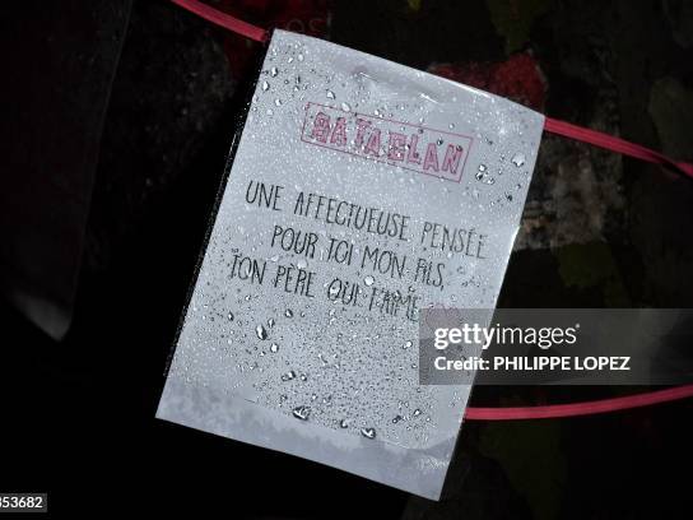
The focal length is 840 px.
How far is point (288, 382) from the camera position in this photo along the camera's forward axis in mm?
820

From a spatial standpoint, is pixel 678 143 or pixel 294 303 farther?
pixel 678 143

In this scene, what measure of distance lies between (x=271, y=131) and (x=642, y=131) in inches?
17.9

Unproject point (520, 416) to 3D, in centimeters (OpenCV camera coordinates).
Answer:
(19, 17, 93)

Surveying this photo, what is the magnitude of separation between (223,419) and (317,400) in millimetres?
92

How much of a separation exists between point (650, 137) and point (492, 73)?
0.23 meters

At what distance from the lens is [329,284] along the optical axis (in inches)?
32.3

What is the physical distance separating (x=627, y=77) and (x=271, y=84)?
438 millimetres

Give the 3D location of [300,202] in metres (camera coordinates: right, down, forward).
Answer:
(-0.04, -0.06, 0.81)

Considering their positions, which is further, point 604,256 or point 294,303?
point 604,256

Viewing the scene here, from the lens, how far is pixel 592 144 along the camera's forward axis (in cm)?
94

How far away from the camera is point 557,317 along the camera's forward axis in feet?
3.08

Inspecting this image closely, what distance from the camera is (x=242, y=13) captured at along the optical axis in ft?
2.77

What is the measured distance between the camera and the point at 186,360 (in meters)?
0.81

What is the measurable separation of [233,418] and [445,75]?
1.34 ft

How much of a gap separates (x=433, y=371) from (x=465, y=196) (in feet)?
0.58

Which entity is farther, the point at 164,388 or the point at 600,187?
the point at 600,187

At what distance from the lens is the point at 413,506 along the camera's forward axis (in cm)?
91

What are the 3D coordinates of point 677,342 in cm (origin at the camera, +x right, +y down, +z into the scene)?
(40, 10, 101)

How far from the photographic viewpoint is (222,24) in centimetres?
83

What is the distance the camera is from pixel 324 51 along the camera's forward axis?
817mm
